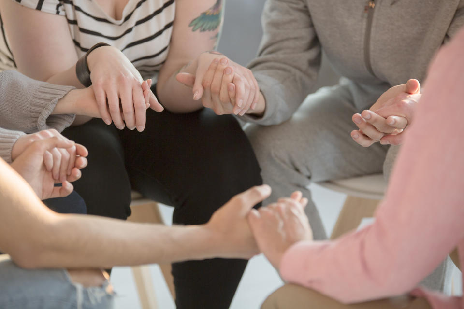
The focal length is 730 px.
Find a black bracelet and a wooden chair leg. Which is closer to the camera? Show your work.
Black bracelet: pixel (84, 67), depth ≈ 116.5 cm
Wooden chair leg: pixel (150, 217), depth ≈ 143.0 cm
Compare the depths: 116.5 < 143.0
Answer: black bracelet
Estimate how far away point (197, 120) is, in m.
1.310
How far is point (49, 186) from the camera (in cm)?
103.1
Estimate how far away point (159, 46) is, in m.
1.317
